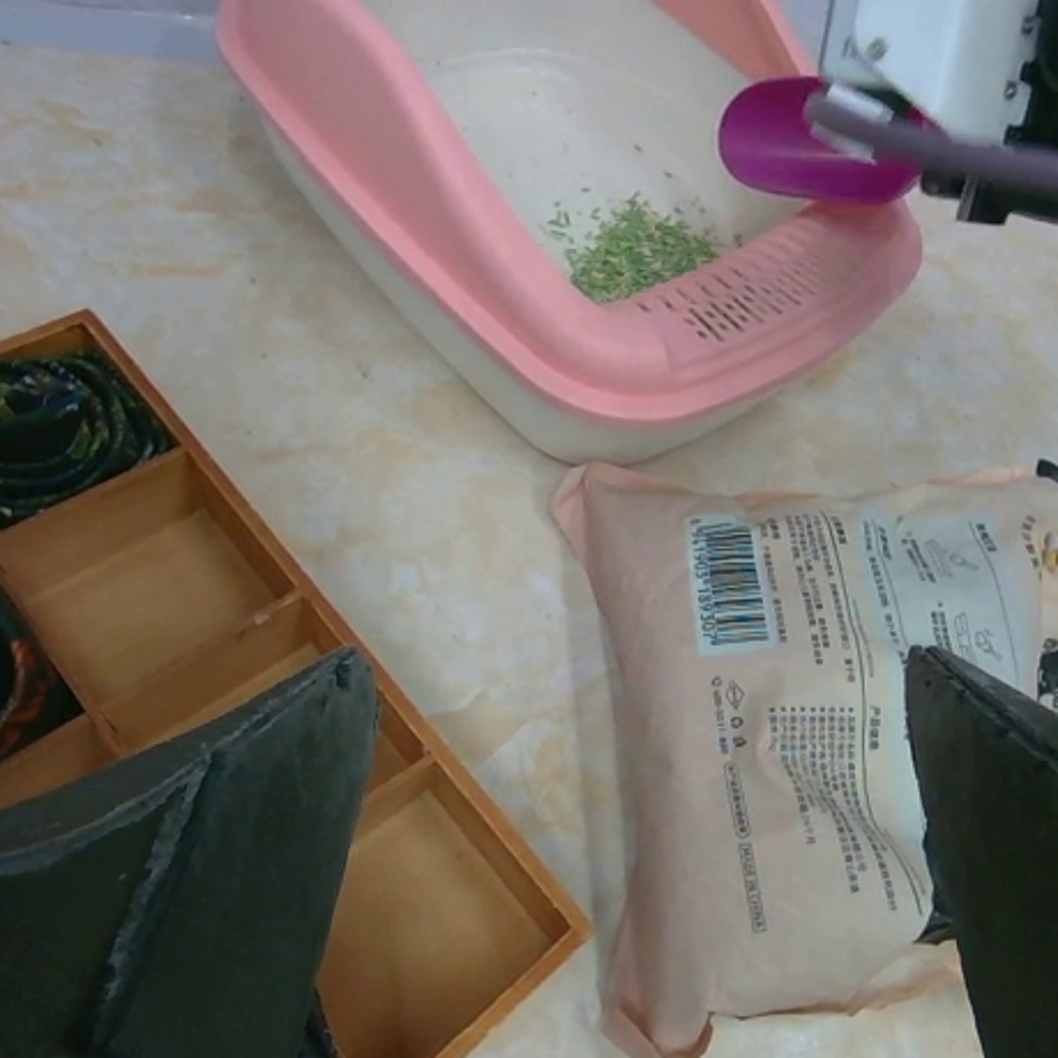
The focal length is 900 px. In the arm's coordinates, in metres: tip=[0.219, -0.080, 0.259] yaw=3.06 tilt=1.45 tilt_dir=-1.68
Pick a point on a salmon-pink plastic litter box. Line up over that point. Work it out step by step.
Salmon-pink plastic litter box: pixel (436, 125)
Going straight down, the gripper lands at: (508, 938)
Offset right in the picture ~ -0.069 m
Offset up in the picture ~ 0.297 m
Picture right, in the arm's axes = (cos(yaw), sin(yaw)) = (cos(3.06), sin(3.06)) = (-0.997, 0.082)
Picture up, in the arm's axes = (-sin(yaw), cos(yaw)) = (-0.082, -0.997)
Move = offset right * picture right + offset up * picture up = -0.069 * (-0.997, 0.082) + 0.297 * (-0.082, -0.997) = (0.044, -0.302) m
Goal = tip + move = (0.219, -0.080) + (0.044, -0.302) = (0.263, -0.382) m
Distance to move = sqrt(0.044**2 + (-0.302)**2) = 0.305 m
Lined up before the move (within 0.02 m)? 0.305 >= 0.02, so no
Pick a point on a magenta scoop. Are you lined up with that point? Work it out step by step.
Magenta scoop: pixel (771, 150)
Going straight down, the gripper lands at: (508, 938)
Offset right in the picture ~ 0.092 m
Offset up in the picture ~ 0.359 m
Picture right, in the arm's axes = (cos(yaw), sin(yaw)) = (cos(3.06), sin(3.06)) = (-0.997, 0.082)
Picture up, in the arm's axes = (-sin(yaw), cos(yaw)) = (-0.082, -0.997)
Move = offset right * picture right + offset up * picture up = 0.092 * (-0.997, 0.082) + 0.359 * (-0.082, -0.997) = (-0.121, -0.350) m
Goal = tip + move = (0.219, -0.080) + (-0.121, -0.350) = (0.098, -0.430) m
Distance to move = sqrt((-0.121)**2 + (-0.350)**2) = 0.370 m
Lined up (within 0.02 m)? 0.370 >= 0.02, so no
